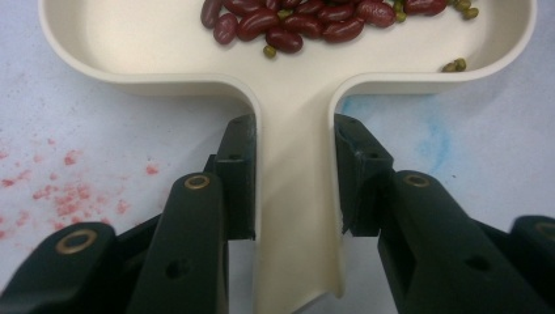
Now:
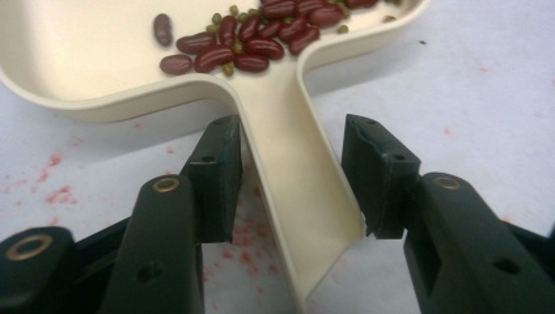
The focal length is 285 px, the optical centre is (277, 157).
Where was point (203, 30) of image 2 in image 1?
out of view
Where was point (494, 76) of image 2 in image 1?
out of view
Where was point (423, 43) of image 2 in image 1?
out of view
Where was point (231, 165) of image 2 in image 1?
on the gripper
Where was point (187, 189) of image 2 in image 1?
on the gripper
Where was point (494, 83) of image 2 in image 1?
out of view
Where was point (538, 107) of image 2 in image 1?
out of view
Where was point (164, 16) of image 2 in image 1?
out of view
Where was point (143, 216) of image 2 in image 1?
on the gripper
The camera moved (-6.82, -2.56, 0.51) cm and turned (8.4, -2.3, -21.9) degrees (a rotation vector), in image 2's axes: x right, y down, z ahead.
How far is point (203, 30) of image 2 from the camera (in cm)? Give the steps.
Match in image 1: out of view, so can't triangulate
Depth ≈ 12.8 cm
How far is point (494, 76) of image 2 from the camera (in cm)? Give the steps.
Match in image 1: out of view, so can't triangulate
Depth ≈ 13.0 cm
